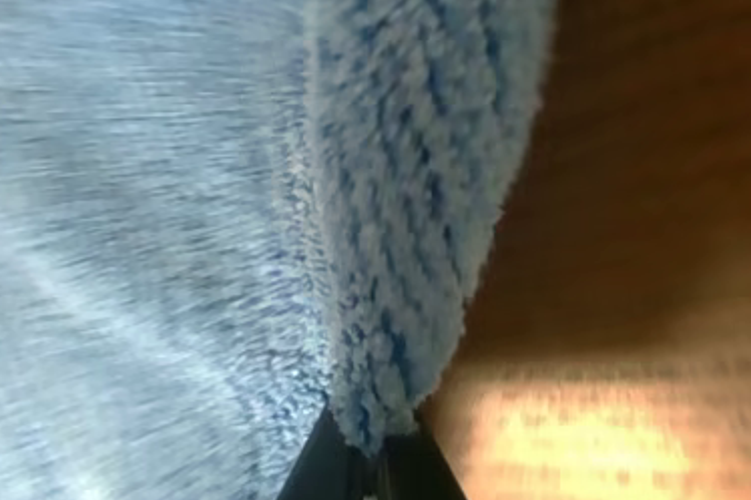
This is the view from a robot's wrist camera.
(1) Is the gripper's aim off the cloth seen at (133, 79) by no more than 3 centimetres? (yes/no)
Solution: No
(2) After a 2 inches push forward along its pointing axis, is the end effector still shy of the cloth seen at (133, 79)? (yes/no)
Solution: No
